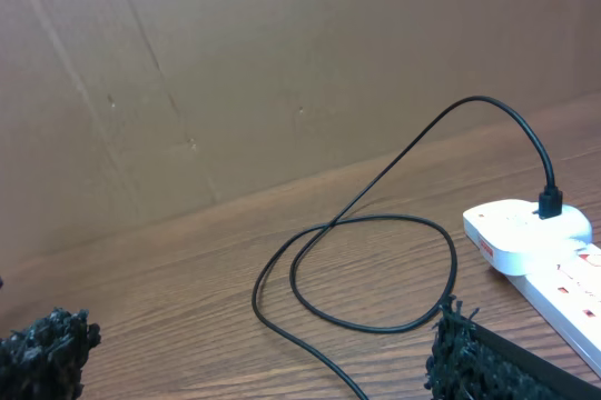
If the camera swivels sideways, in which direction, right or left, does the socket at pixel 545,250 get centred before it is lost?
Right
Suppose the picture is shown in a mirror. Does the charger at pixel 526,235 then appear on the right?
No
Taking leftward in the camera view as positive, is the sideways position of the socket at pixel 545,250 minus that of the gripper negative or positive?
Negative
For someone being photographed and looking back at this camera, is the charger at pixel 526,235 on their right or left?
Left
